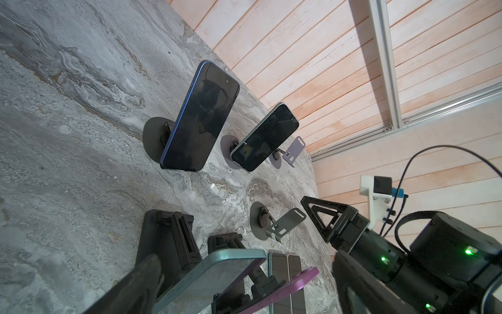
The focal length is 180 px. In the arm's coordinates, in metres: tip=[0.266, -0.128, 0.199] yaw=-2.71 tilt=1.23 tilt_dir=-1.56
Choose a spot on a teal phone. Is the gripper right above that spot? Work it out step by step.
Teal phone: pixel (212, 277)
Spot straight below the gripper: (123, 271)
Error right in the image ≈ 0.029 m
Error up in the image ≈ -0.007 m
Image right, in the arm's axes = (cos(yaw), sin(yaw)) = (cos(-2.71), sin(-2.71)) = (-0.908, -0.418)
Image up, in the arm's axes = (-sin(yaw), cos(yaw)) = (0.418, -0.908)
Move = error right × image right + error up × image up = 0.029 × (-0.908, -0.418) + (-0.007) × (0.418, -0.908) = (-0.029, -0.006) m
Goal = tip + move = (0.266, -0.128) + (-0.029, -0.006) = (0.237, -0.134) m
Length of the move = √((-0.029)² + (-0.006)²) = 0.030 m
Lined up (within 0.02 m)? 0.030 ≥ 0.02, so no
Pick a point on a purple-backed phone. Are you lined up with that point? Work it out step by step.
Purple-backed phone: pixel (297, 284)
Spot straight below the gripper: (123, 271)
Error right in the image ≈ 0.132 m
Error up in the image ≈ -0.012 m
Image right, in the arm's axes = (cos(yaw), sin(yaw)) = (cos(-2.71), sin(-2.71)) = (-0.908, -0.418)
Image up, in the arm's axes = (-sin(yaw), cos(yaw)) = (0.418, -0.908)
Move = error right × image right + error up × image up = 0.132 × (-0.908, -0.418) + (-0.012) × (0.418, -0.908) = (-0.125, -0.044) m
Goal = tip + move = (0.266, -0.128) + (-0.125, -0.044) = (0.141, -0.172) m
Length of the move = √((-0.125)² + (-0.044)²) = 0.133 m
Lined up (within 0.02 m)? 0.133 ≥ 0.02, so no
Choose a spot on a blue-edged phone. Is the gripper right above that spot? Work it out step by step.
Blue-edged phone: pixel (201, 116)
Spot straight below the gripper: (123, 271)
Error right in the image ≈ 0.007 m
Error up in the image ≈ 0.165 m
Image right, in the arm's axes = (cos(yaw), sin(yaw)) = (cos(-2.71), sin(-2.71)) = (-0.908, -0.418)
Image up, in the arm's axes = (-sin(yaw), cos(yaw)) = (0.418, -0.908)
Move = error right × image right + error up × image up = 0.007 × (-0.908, -0.418) + 0.165 × (0.418, -0.908) = (0.063, -0.153) m
Goal = tip + move = (0.266, -0.128) + (0.063, -0.153) = (0.329, -0.281) m
Length of the move = √(0.063² + (-0.153)²) = 0.165 m
Lined up (within 0.02 m)? 0.165 ≥ 0.02, so no
